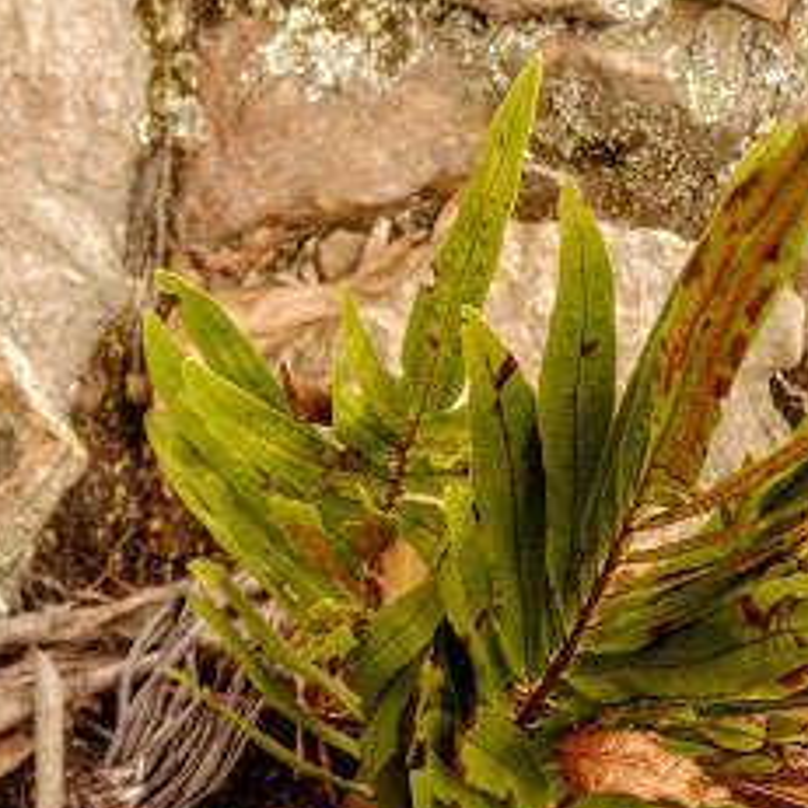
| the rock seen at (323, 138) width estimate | 8.2 centimetres |
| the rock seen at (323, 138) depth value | 77.3 centimetres |
